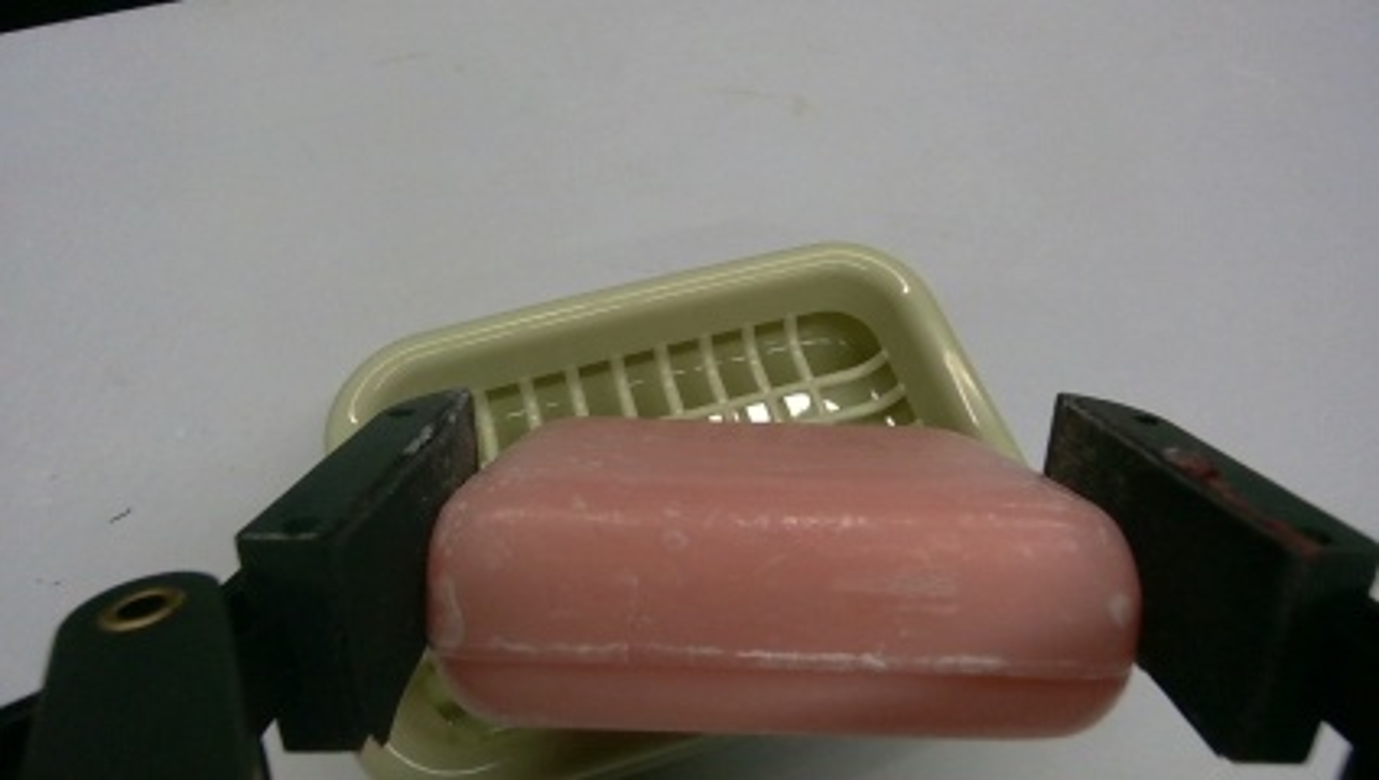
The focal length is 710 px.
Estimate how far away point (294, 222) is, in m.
0.193
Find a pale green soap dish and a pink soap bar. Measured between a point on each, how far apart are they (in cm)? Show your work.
Pale green soap dish: pixel (801, 333), depth: about 15.6 cm
Pink soap bar: pixel (707, 576), depth: about 6.7 cm
Offset in the image plane: about 3.8 cm
Depth offset = 15.6 - 6.7 = 8.9 cm
Distance = sqrt(offset in the image plane^2 + depth offset^2) = sqrt(3.8^2 + 8.9^2) = 9.7 cm
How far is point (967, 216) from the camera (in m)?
0.199
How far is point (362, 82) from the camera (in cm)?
22.2
